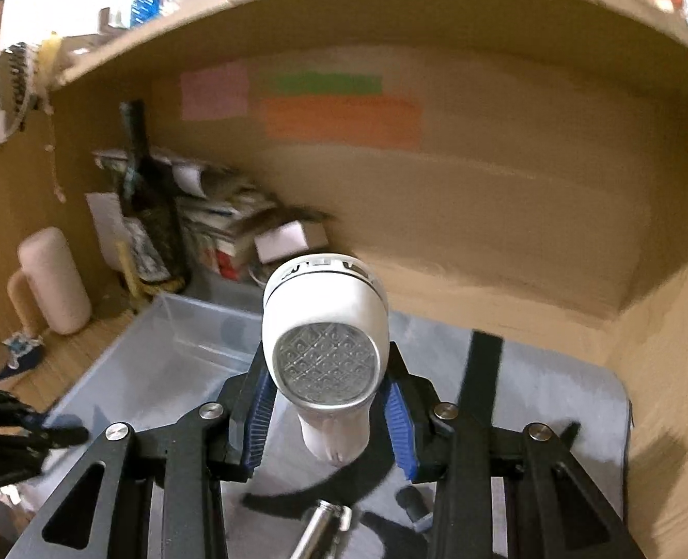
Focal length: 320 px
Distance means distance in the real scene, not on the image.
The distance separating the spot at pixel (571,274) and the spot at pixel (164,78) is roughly 27.4 inches.
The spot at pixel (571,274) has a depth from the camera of 13.2 inches.
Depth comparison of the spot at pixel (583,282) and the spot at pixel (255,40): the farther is the spot at pixel (583,282).
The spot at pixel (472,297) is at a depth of 16.1 inches.
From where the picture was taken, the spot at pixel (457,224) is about 14.6 inches away.
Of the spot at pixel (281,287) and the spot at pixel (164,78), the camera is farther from the spot at pixel (164,78).
